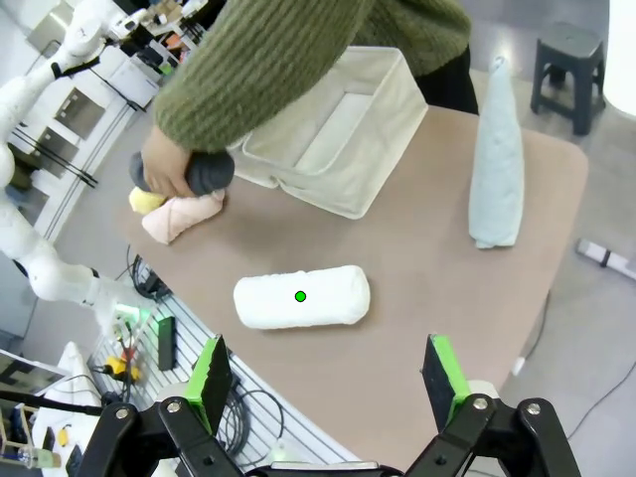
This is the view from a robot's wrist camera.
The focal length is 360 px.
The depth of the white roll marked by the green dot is 52.4 centimetres.
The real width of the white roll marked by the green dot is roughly 8.6 centimetres.
